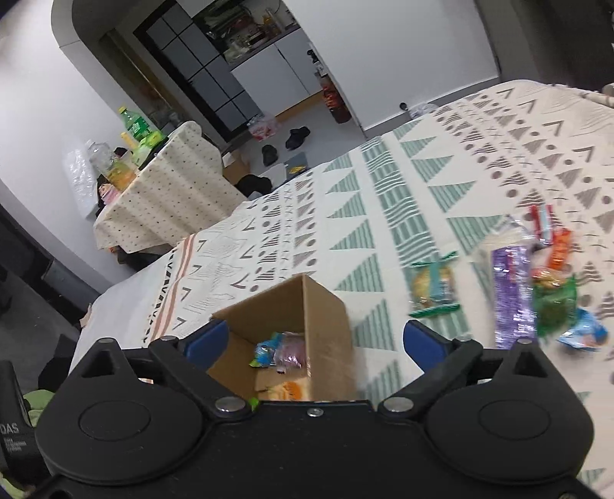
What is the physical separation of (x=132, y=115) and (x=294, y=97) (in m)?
1.891

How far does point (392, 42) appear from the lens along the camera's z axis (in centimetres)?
110.6

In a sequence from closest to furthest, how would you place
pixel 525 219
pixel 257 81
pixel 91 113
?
pixel 525 219
pixel 91 113
pixel 257 81

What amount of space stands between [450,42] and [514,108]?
1.110 meters

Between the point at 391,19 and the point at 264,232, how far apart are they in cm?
125.6

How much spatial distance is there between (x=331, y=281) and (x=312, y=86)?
247.0 cm

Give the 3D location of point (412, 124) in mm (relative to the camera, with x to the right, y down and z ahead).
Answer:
(212, -277, 550)

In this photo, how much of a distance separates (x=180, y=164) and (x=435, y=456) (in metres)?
1.002

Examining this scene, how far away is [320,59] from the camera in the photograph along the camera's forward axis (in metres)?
1.209

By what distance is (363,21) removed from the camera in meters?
1.029

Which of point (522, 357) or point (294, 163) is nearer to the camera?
point (522, 357)

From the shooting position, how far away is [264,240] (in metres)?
0.600

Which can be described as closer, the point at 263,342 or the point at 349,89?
the point at 263,342

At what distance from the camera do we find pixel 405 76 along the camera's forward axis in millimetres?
1240

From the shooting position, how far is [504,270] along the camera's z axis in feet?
0.765

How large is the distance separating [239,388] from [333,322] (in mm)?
156

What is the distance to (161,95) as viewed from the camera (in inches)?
100.55

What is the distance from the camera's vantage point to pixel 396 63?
1.190 metres

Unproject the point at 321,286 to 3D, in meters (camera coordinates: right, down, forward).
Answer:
(0.007, 0.036, 0.300)

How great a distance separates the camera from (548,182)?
291 millimetres

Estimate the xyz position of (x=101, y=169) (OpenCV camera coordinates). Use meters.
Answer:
(-0.696, -0.273, 0.717)

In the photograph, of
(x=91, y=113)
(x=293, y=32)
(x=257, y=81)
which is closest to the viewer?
(x=91, y=113)

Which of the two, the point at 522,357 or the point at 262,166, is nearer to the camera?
the point at 522,357
